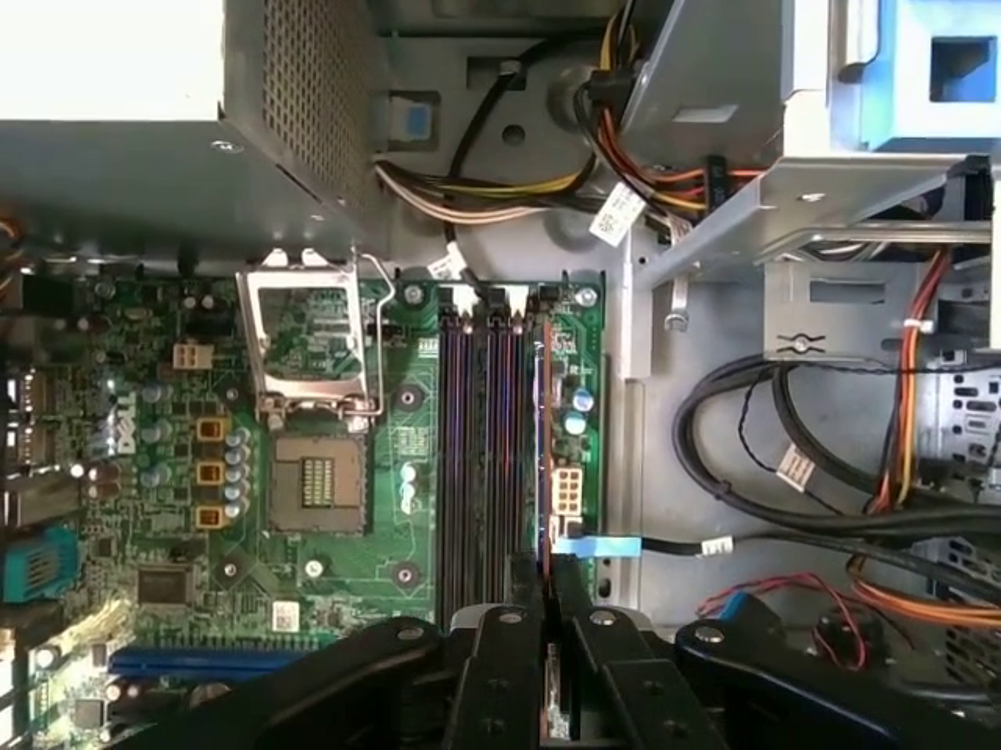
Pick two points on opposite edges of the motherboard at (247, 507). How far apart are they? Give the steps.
Actual span ~ 22.8 cm
Edges: (19, 507), (599, 507)
Span in the image = 599 - 19 = 580 px
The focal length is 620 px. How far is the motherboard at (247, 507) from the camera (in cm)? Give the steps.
Distance from the camera = focal length * actual span / span in the image = 620 * 22.8 / 580 = 24.4 cm
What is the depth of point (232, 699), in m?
0.09
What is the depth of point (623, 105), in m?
0.21
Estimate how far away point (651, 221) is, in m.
0.25
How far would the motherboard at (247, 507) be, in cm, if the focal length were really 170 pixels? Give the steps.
Distance from the camera = focal length * actual span / span in the image = 170 * 22.8 / 580 = 6.7 cm
